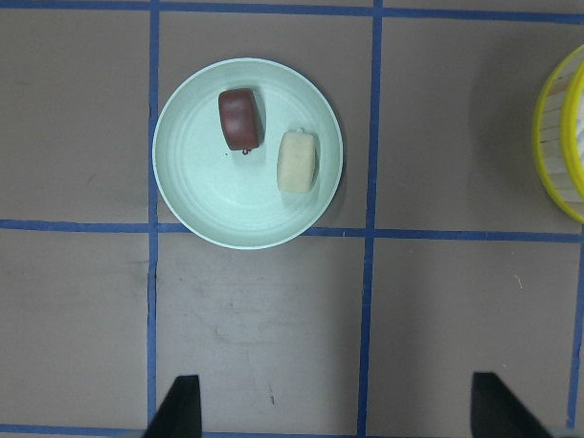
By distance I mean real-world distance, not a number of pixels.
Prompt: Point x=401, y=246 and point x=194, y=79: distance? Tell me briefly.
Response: The distance is about 0.285 m.

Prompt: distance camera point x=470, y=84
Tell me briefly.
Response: About 0.479 m.

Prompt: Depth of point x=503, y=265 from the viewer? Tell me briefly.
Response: Its depth is about 0.490 m.

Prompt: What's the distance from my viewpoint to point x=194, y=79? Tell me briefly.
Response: Close to 0.461 m.

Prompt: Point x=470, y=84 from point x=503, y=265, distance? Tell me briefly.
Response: 0.203 m

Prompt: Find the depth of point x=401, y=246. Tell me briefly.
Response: About 0.491 m from the camera.

